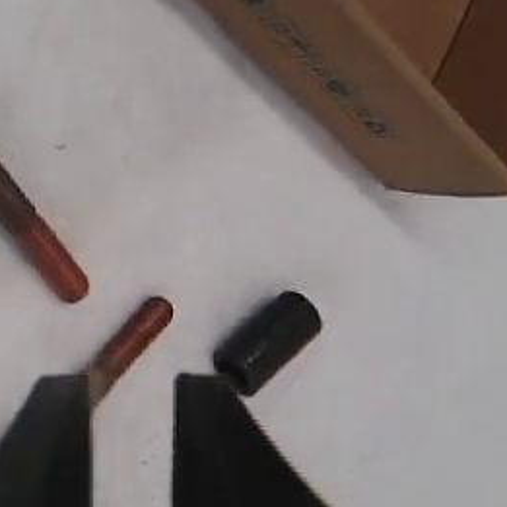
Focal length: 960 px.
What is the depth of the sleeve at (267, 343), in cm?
28.3
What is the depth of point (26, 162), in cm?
24.8
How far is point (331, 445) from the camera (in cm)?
31.8
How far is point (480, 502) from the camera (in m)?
0.37
